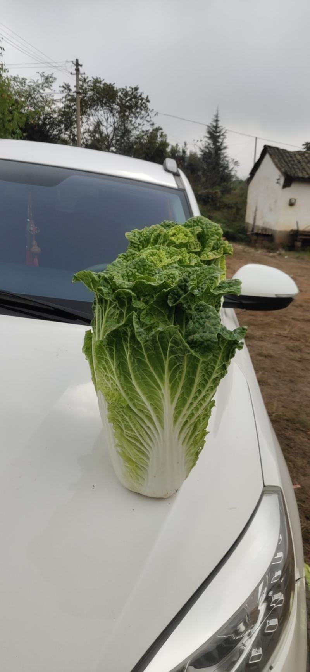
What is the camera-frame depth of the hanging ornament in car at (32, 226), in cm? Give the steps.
Edges: (30, 196), (30, 266)
Physical size across the line of sight ~ 36.5 cm
Size in pixels = 266 - 196 = 70 px
Focal length ~ 440 px
Distance = focal length * physical size / size in pixels = 440 * 36.5 / 70 = 229.4 cm
